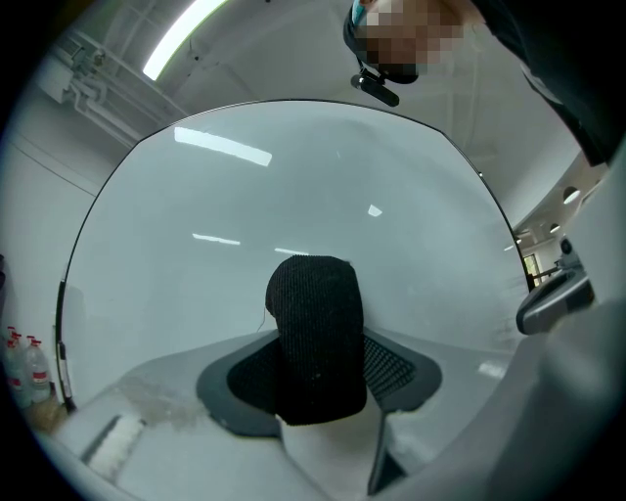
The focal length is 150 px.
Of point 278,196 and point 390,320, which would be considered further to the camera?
point 278,196

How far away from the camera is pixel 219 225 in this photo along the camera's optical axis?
0.487 ft

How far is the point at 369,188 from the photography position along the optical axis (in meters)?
0.18

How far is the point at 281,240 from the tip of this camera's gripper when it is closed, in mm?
85

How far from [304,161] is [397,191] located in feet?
0.45

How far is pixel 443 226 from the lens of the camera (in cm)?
16.6

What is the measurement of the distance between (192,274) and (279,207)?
0.12 metres

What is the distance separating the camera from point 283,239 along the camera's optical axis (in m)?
0.15

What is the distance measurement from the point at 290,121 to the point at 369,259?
0.32 metres

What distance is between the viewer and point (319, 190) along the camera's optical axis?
17.2cm

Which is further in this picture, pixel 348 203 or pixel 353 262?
pixel 348 203

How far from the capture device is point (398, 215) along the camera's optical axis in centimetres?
16.5

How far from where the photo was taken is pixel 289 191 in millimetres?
169

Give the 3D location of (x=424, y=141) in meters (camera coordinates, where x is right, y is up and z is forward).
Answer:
(0.284, 0.288, 0.279)

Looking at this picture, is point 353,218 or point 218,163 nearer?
point 353,218

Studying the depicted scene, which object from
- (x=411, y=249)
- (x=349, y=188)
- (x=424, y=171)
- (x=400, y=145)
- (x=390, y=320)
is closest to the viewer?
(x=390, y=320)

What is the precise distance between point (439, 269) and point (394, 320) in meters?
0.09

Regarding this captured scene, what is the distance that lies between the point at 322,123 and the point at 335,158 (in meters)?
0.14

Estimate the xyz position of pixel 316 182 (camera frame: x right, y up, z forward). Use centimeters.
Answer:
(0.2, 8.8, 17.7)

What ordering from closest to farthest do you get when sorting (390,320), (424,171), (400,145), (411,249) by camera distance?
1. (390,320)
2. (411,249)
3. (424,171)
4. (400,145)

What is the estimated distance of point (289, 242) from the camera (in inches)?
5.69

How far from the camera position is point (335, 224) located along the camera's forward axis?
0.504 ft

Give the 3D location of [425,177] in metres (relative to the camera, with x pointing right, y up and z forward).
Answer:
(0.194, 0.130, 0.208)

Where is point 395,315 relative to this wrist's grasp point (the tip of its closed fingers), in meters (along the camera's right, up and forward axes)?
(0.066, -0.006, 0.011)

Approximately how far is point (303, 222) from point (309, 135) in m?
0.20

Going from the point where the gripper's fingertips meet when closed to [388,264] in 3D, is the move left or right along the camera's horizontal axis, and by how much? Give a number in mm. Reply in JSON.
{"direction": "right", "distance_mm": 66}
